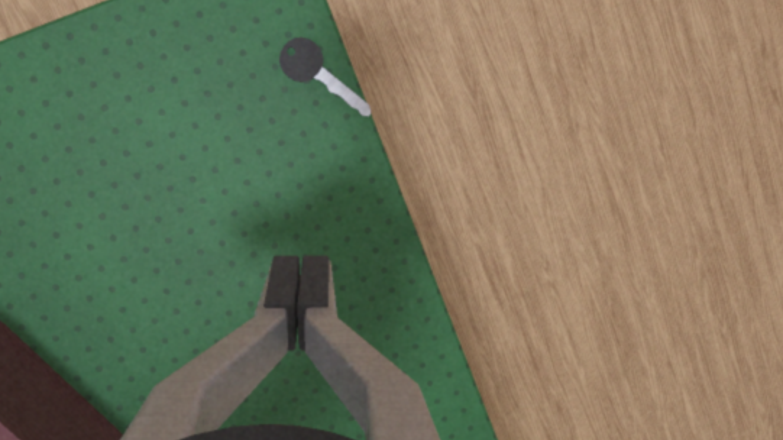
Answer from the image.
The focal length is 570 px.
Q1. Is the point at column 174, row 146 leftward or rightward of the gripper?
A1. Left for the point at column 174, row 146.

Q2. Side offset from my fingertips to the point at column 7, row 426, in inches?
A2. From here, 4.9 in left.

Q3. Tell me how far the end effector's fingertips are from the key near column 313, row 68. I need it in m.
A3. About 0.130 m from the key near column 313, row 68.

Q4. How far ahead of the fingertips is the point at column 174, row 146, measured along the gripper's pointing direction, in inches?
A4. 4.4 in ahead.

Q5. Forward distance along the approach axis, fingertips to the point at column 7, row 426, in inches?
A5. 1.2 in.

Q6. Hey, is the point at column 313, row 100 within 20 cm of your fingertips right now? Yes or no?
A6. yes

